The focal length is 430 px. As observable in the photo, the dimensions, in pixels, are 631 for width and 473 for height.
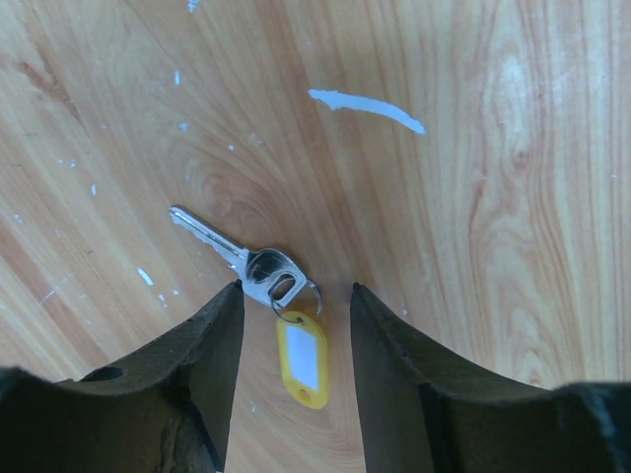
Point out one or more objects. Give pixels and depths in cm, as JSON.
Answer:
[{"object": "yellow tag", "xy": [303, 359], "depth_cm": 16.1}]

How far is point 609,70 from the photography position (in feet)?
0.346

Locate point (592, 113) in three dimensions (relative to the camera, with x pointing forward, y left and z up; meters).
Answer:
(0.111, -0.071, 0.031)

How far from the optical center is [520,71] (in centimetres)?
10.9

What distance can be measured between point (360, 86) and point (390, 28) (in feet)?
0.053

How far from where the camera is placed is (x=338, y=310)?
0.517 feet

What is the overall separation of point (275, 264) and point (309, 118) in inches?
2.06

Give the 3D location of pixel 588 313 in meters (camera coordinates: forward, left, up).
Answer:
(0.141, -0.089, -0.025)

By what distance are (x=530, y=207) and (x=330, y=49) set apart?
0.073 metres

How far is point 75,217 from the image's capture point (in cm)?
15.6

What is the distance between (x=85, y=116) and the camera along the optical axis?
135mm

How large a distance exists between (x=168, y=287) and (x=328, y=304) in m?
0.064

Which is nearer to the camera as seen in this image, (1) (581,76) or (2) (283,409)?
(1) (581,76)

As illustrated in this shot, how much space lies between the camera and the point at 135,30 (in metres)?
0.119

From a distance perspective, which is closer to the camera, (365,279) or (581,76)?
(581,76)

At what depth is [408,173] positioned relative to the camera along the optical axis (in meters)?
0.127

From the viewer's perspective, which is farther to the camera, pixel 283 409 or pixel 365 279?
pixel 283 409

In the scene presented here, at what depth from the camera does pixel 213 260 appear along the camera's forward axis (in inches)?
6.13
